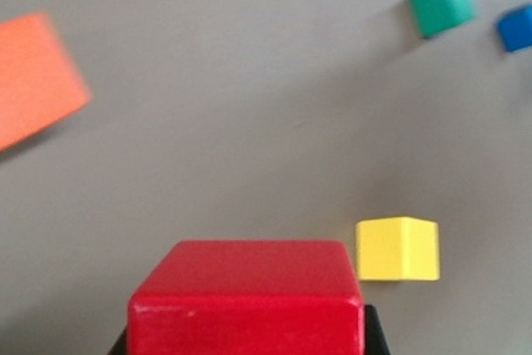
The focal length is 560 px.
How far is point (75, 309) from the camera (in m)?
0.298
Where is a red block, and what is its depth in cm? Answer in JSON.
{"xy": [246, 331], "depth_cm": 11.5}
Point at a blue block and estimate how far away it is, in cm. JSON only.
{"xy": [521, 26], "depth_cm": 80.2}
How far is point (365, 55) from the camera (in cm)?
55.2
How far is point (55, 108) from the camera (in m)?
0.270
